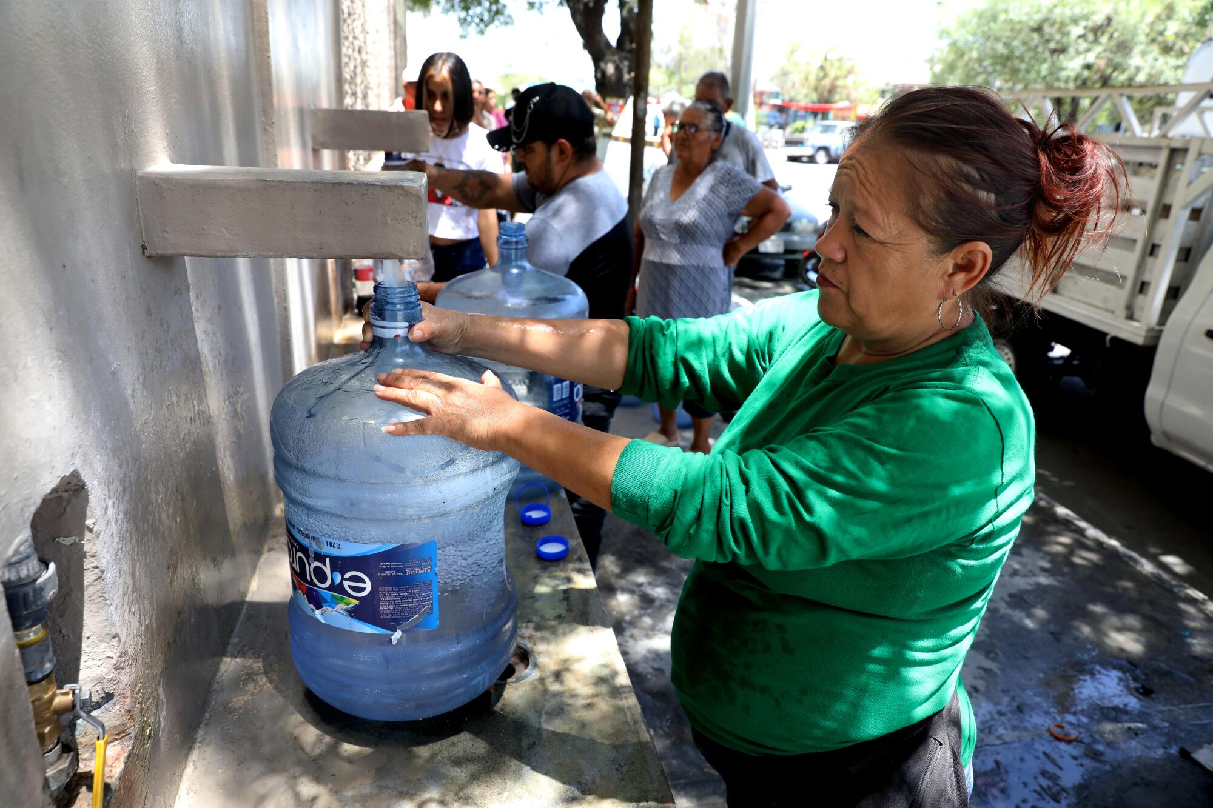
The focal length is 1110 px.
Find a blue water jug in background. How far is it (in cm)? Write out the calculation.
Location: (390, 534)
Edges: (376, 287), (416, 716)
Apparent size = sqrt((416 - 376)**2 + (716 - 287)**2) = 431 px
Actual size ~ 54.9 cm
Distance from the camera = focal length * actual size / apparent size = 1110 * 54.9 / 431 = 141.4 cm
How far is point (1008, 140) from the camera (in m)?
1.158
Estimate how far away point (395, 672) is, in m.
1.403
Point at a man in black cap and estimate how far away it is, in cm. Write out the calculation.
Location: (560, 222)
Edges: (531, 88), (593, 560)
Apparent size = sqrt((593 - 531)**2 + (560 - 88)**2) = 476 px
Actual size ~ 104.0 cm
Distance from the camera = focal length * actual size / apparent size = 1110 * 104.0 / 476 = 242.5 cm
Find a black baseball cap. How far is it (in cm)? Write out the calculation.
Location: (544, 118)
Edges: (489, 135), (588, 105)
Apparent size = sqrt((588 - 489)**2 + (135 - 105)**2) = 103 px
Actual size ~ 22.2 cm
Distance from the camera = focal length * actual size / apparent size = 1110 * 22.2 / 103 = 239.2 cm
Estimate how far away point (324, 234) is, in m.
1.269
